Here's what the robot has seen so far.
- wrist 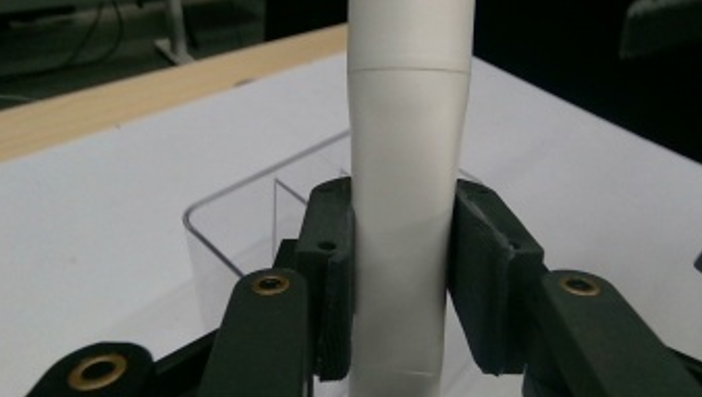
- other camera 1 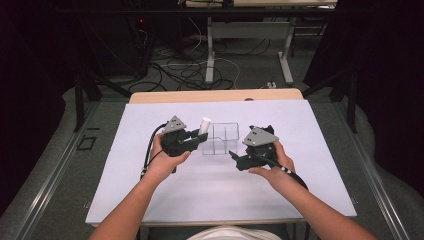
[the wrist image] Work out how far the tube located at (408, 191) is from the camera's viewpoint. 87 mm
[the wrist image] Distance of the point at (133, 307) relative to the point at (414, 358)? 203 mm
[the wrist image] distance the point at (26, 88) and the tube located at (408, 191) 1758 mm
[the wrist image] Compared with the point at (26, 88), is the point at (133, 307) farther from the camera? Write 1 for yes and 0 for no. 0
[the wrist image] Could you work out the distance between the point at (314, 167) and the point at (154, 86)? 316 mm
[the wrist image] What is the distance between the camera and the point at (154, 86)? 450 mm
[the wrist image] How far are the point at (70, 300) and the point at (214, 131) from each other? 172 mm
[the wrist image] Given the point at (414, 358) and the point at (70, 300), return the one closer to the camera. the point at (414, 358)
